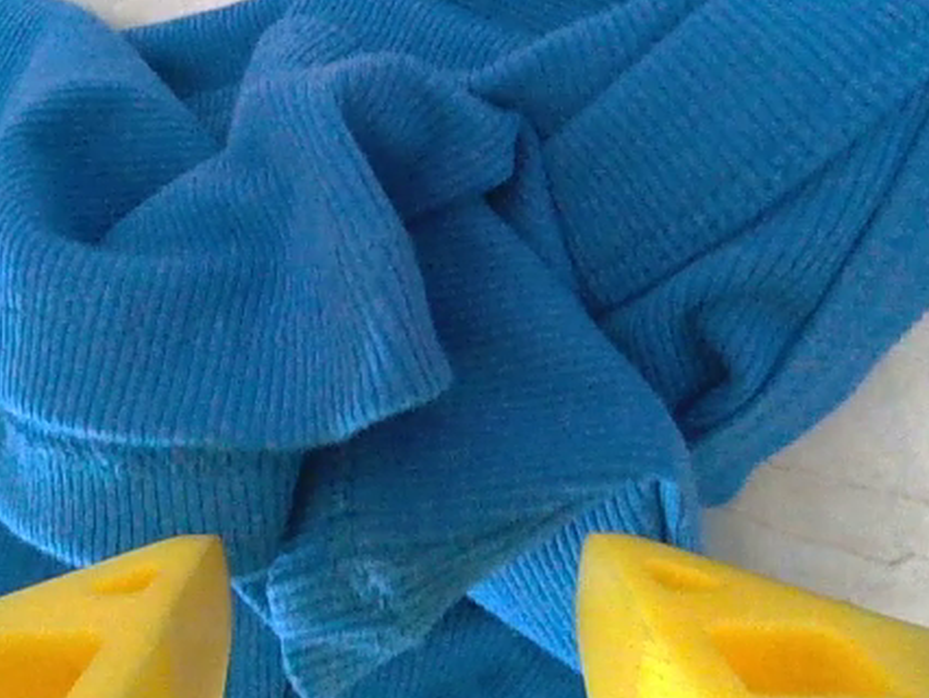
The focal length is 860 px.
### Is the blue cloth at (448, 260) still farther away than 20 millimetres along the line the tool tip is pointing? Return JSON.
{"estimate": true}

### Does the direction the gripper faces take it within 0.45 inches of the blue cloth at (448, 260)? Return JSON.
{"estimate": false}

